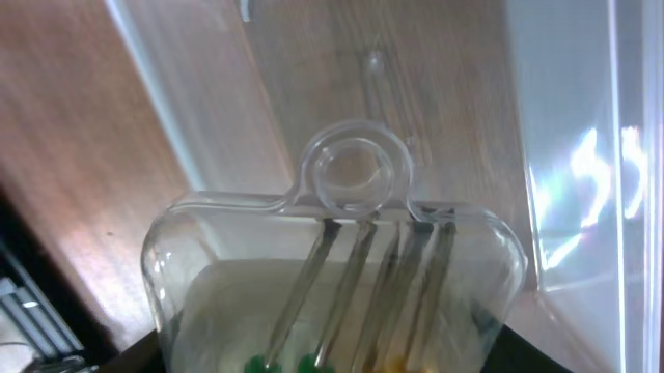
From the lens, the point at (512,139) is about 226 mm away.
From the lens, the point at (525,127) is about 223 mm away.
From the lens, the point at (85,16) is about 231 mm away.
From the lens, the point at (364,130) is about 235 mm away.
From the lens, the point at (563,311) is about 266 mm away.
